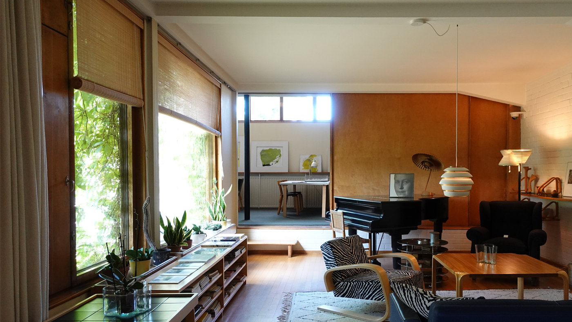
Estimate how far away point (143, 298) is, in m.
2.516
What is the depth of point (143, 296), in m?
2.516
